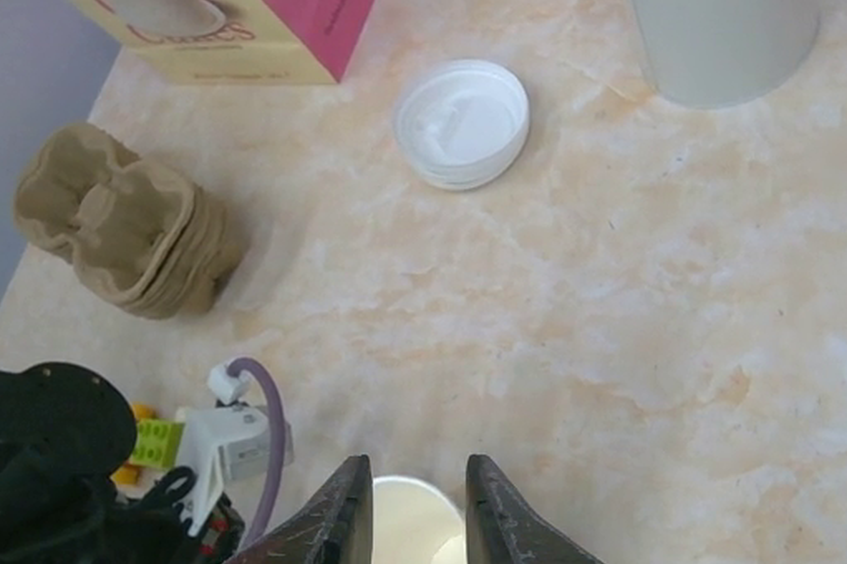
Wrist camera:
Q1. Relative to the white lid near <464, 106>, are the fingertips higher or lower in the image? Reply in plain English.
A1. The fingertips are lower in the image.

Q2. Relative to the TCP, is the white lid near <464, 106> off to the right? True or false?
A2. True.

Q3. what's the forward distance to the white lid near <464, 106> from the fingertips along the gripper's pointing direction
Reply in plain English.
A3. For the fingertips to be even with the white lid near <464, 106>, the arm must advance 36.9 cm.

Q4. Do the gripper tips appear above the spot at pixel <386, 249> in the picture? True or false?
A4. False.

